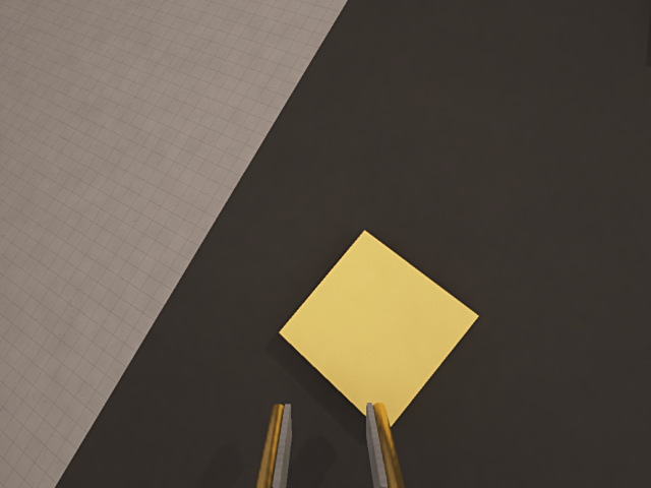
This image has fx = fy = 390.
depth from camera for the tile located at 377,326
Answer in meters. 0.149 m
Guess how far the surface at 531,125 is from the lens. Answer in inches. 6.6 in
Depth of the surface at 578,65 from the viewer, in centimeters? 17.0 cm
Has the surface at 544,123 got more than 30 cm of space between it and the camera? no
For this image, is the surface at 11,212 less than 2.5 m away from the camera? yes
